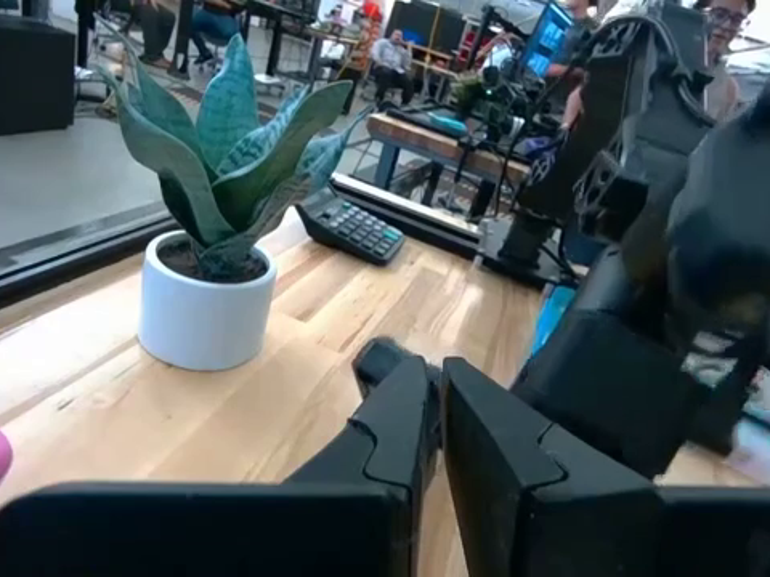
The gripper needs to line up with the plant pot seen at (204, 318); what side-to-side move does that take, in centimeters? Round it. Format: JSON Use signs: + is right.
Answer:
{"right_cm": -15}
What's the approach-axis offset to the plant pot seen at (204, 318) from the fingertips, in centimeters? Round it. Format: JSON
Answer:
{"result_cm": 25}
